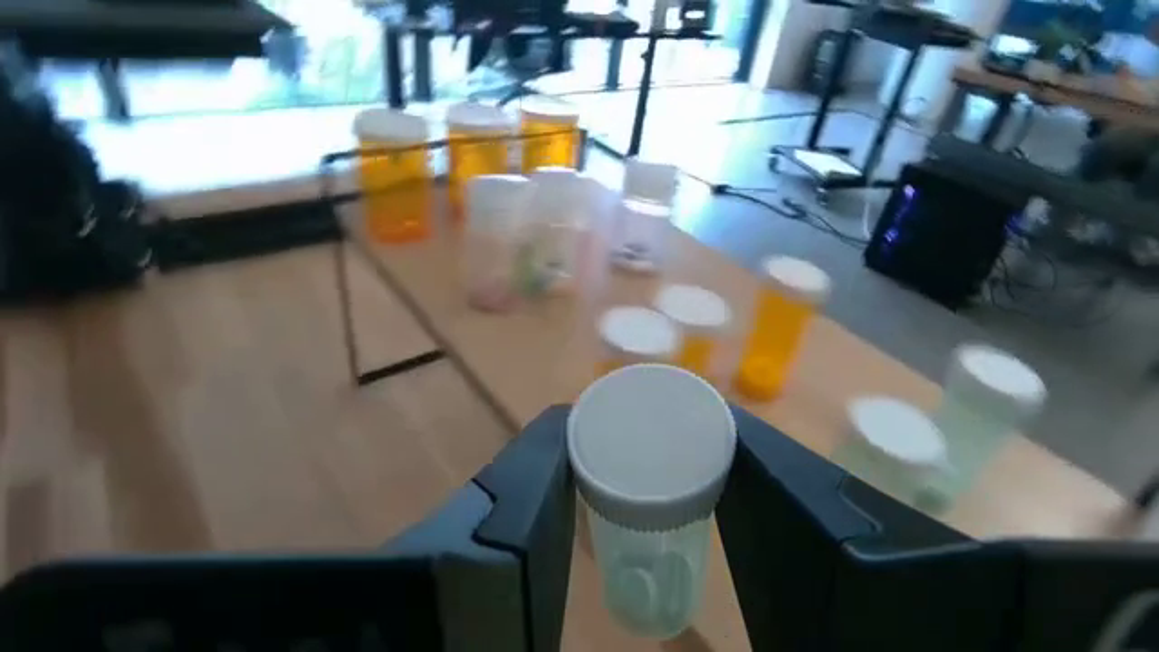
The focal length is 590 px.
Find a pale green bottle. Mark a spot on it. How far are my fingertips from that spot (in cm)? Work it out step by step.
Where the fingertips would meet: pixel (649, 428), depth: about 10.9 cm
Pale green bottle: pixel (647, 489), depth: about 8.1 cm
Forward = object depth - fingertip depth = 8.1 - 10.9 = -2.8 cm
Right of the fingertips: about -0.3 cm
Down from the fingertips: about 0.4 cm
Total distance = sqrt(forward^2 + right^2 + down^2) = sqrt((-2.8)^2 + (-0.3)^2 + 0.4^2) = 2.8 cm
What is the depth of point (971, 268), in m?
2.46
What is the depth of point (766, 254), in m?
2.70
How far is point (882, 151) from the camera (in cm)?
332.7
